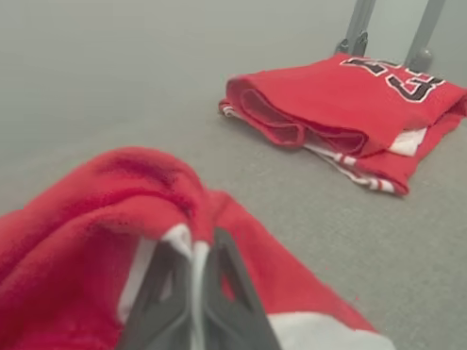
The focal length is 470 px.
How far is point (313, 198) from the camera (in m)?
0.316
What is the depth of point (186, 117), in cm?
40.2
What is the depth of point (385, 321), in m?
0.238
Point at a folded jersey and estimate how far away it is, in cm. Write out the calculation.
Position in the image: (346, 106)
Edge pixels: (244, 74), (436, 145)
Span in the image = sqrt((436 - 244)^2 + (145 - 74)^2) = 205 px
True span: about 17.7 cm
Depth = focal length * true span / span in the image = 470 * 17.7 / 205 = 40.6 cm
